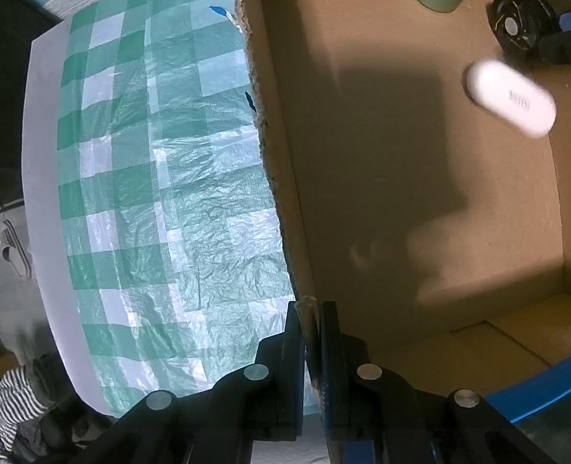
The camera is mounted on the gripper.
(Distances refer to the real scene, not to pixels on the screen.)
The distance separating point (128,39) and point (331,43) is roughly 16.7 cm.
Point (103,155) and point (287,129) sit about 14.4 cm from each other.
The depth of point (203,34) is 19.8 cm.
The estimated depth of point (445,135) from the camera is 19.2 cm.
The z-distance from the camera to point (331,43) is 19.2 cm.
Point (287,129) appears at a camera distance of 19.8 cm.
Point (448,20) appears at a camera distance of 18.3 cm.
